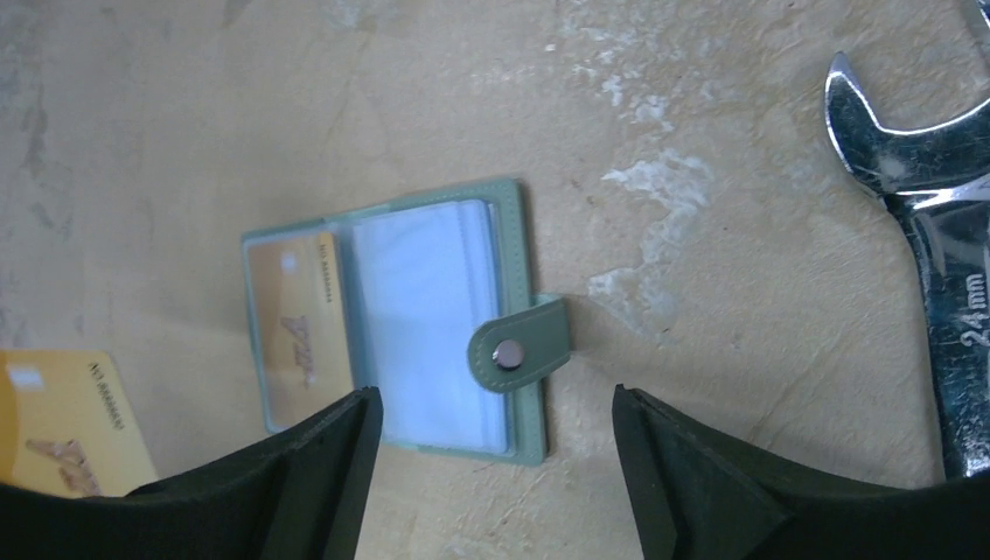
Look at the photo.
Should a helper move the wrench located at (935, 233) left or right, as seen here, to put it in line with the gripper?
Left
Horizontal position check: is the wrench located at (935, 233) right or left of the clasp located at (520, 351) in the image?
Right
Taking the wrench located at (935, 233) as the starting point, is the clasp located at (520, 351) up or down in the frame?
Down
